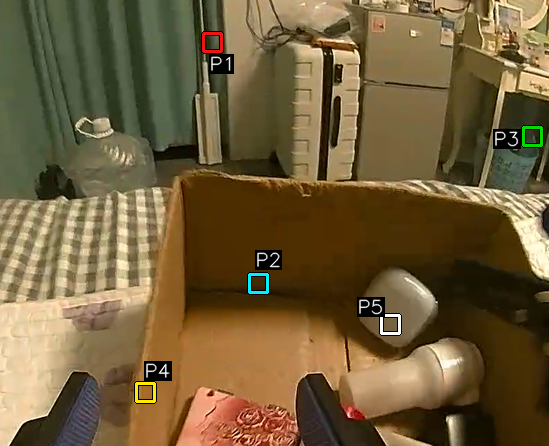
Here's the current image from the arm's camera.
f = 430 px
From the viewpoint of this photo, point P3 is 194 centimetres away.
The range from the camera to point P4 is 15 centimetres.
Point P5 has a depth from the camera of 28 centimetres.
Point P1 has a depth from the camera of 189 centimetres.
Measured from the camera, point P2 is 30 centimetres away.
